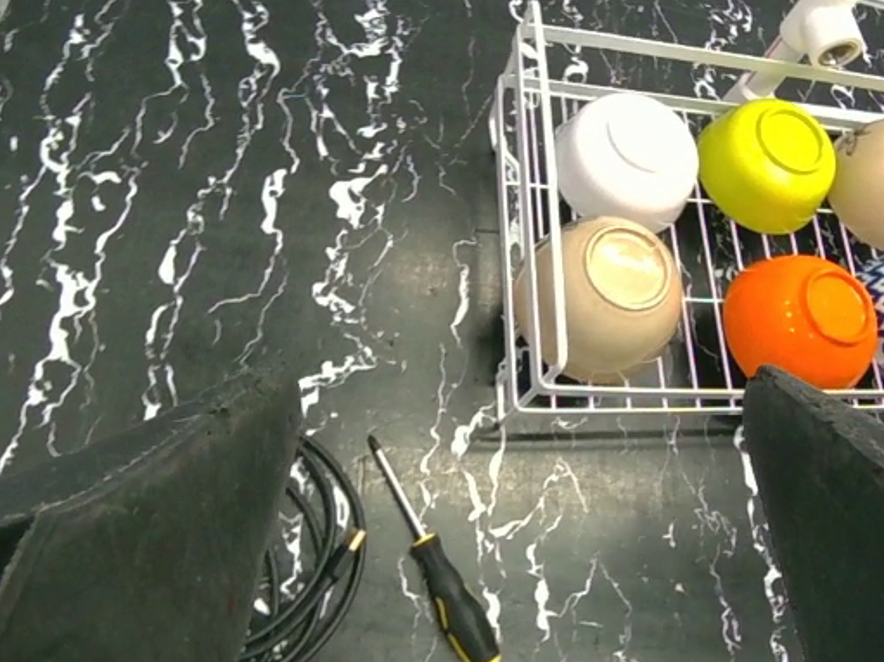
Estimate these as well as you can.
Give me the fingertip distance to the orange bowl at (796, 305). Report lengths in millimetres.
=> 402 millimetres
how far ahead of the gripper tips is the beige-brown bowl at (618, 267) along its axis
Report lengths in millimetres.
=> 225 millimetres
Forward gap along the approach axis between gripper tips and the screwdriver at (455, 604) in millimetres?
=> 57 millimetres
From the wrist camera, does the beige-brown bowl at (618, 267) show up left or right of the gripper?
=> right
